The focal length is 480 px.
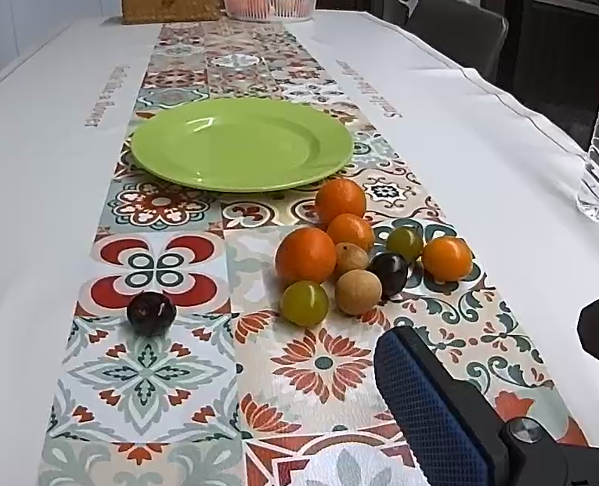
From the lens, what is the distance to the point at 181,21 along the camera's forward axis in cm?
109.4

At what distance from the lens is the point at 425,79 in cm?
75.5

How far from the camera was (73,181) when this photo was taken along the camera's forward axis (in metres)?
0.41

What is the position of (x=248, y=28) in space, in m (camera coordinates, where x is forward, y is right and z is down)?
(1.030, -0.102, -0.491)

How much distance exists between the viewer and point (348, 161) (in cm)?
48.3

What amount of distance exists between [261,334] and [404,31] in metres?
1.00

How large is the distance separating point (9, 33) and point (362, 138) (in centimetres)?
190.7

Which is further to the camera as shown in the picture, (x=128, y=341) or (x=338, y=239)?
(x=338, y=239)

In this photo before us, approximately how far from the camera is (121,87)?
645mm

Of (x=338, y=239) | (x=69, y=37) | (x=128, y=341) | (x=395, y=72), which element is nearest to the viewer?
(x=128, y=341)

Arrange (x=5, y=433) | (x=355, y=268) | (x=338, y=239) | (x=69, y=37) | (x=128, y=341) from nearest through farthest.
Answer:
(x=5, y=433) → (x=128, y=341) → (x=355, y=268) → (x=338, y=239) → (x=69, y=37)

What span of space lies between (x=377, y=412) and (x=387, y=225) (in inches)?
7.08

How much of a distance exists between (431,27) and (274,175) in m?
0.78

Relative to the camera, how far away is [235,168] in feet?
1.46

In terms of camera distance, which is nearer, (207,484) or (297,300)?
(207,484)

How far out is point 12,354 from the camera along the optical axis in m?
0.24

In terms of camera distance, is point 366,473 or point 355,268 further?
point 355,268

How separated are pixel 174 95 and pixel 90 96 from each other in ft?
0.41

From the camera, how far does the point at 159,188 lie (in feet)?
1.36

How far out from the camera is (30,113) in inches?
22.12

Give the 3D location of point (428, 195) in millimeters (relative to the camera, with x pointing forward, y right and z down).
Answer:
(440, 122, -42)

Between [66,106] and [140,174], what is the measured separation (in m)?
0.25

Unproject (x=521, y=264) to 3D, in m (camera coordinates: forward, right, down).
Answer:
(0.361, 0.182, 0.021)
